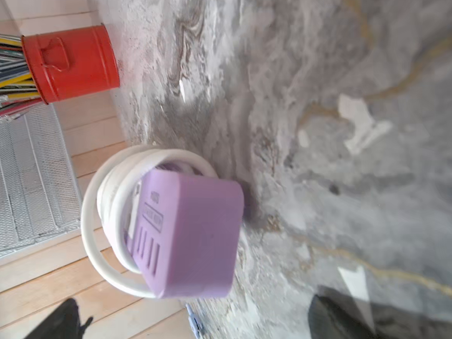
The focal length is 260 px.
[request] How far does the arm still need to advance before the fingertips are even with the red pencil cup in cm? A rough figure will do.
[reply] About 32 centimeters.
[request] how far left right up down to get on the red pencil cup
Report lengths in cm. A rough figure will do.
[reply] Slide 18 centimeters left and 5 centimeters up.
